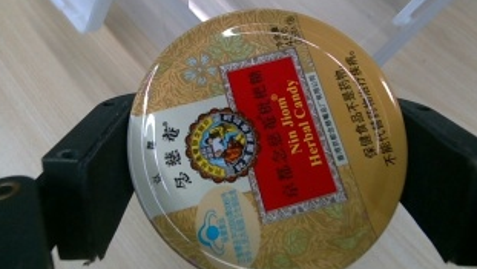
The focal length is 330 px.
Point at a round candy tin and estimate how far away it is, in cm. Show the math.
Pixel: (269, 154)
Opposite edges: (129, 140), (405, 140)
Size in pixels = 405 − 129 = 276 px
Physical size ≈ 6.0 cm
Distance from the camera = focal length × physical size ÷ size in pixels = 330 × 6.0 ÷ 276 = 7.2 cm
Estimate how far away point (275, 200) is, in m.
0.069
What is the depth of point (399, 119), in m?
0.074
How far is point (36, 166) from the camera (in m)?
0.216
